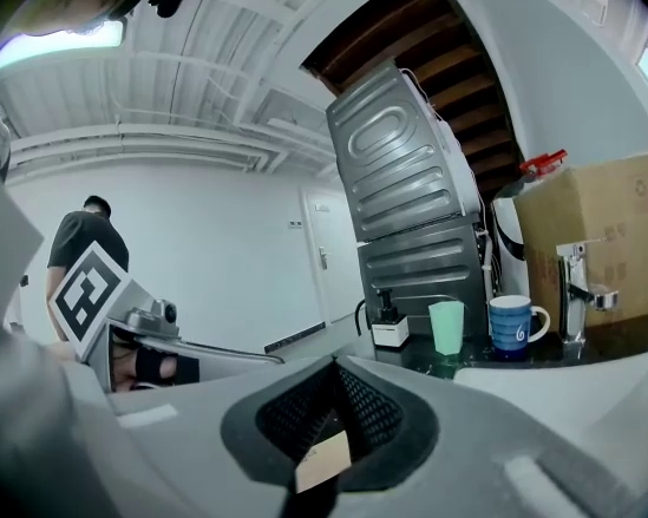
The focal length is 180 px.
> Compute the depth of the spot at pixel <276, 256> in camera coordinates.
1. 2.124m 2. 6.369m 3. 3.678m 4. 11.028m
1
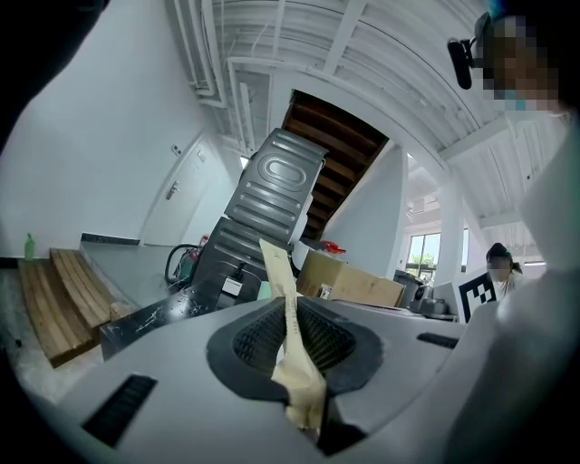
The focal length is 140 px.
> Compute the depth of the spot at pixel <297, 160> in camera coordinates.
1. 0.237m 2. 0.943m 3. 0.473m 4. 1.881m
2
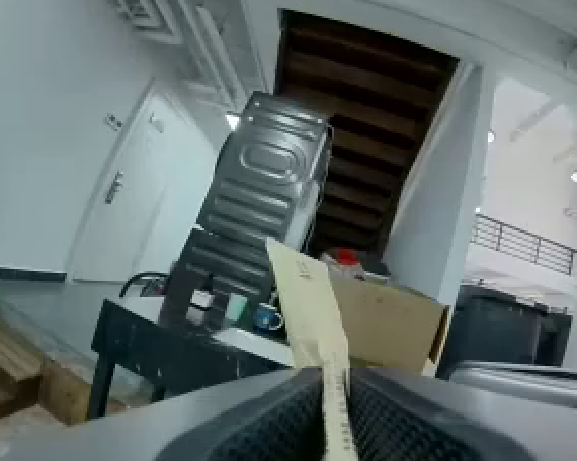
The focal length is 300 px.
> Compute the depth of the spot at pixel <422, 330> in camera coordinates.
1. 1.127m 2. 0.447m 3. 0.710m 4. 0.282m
1
